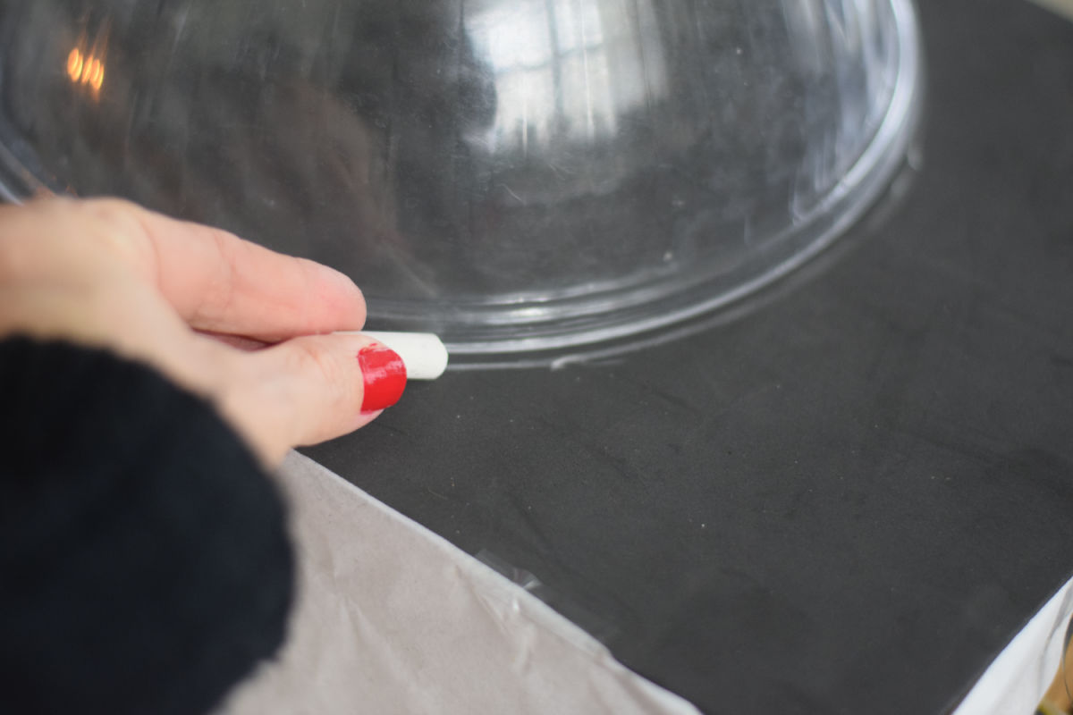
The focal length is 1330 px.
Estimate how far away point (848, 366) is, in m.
0.309
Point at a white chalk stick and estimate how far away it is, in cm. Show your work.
Position in the image: (415, 352)
Edges: (361, 331), (446, 367)
Apparent span = sqrt((446 - 361)**2 + (367 - 331)**2) = 92 px
True span ~ 2.0 cm
Distance = focal length * true span / apparent span = 1330 * 2.0 / 92 = 28.9 cm
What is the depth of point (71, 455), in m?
0.200
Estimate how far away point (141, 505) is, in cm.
20.3
